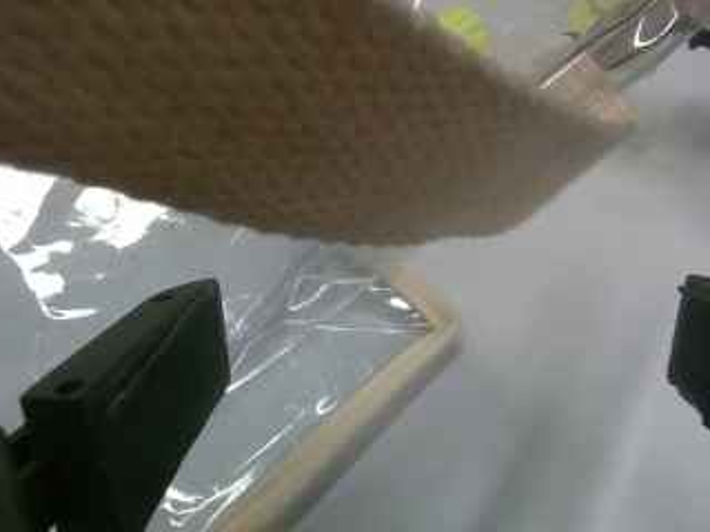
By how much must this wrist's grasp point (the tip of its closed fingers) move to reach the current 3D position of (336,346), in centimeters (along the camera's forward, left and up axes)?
(6.0, 2.7, -2.1)

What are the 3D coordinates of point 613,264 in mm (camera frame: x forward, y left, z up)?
(216, -122, 1)

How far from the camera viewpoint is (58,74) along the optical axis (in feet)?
0.111

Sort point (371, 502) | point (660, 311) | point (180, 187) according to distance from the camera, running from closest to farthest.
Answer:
point (180, 187) < point (371, 502) < point (660, 311)

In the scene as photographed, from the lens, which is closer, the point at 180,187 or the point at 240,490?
the point at 180,187

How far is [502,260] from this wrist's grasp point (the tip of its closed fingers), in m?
0.112

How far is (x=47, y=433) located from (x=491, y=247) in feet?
0.628

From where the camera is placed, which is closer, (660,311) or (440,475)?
(440,475)

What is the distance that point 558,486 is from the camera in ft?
0.466

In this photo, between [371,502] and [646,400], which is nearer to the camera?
[371,502]

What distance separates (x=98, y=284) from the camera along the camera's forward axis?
18.6 cm

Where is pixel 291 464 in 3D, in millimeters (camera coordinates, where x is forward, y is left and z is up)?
(134, 17, -55)

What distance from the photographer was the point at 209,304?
86 mm

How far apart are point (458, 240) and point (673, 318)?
99mm

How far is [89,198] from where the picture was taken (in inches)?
8.60

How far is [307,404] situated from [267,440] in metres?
0.016

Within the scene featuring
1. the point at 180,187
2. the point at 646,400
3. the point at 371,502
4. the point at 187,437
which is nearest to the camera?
the point at 180,187

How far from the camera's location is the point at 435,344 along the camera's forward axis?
166 millimetres

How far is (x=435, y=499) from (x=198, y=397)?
0.087 metres

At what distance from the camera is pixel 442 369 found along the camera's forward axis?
170 mm

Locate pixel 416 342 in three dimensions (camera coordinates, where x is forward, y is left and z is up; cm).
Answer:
(16.7, -2.2, -2.7)

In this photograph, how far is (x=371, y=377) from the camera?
0.512 ft

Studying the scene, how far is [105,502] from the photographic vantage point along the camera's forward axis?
0.197 ft

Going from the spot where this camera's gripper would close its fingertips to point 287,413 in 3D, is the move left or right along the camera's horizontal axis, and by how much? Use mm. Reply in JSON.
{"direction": "left", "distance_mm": 41}

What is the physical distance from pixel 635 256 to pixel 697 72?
0.317 meters

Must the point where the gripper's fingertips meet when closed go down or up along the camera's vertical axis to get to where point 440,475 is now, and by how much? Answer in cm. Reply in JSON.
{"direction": "down", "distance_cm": 5.6}

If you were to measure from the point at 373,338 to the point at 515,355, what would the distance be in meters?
0.054
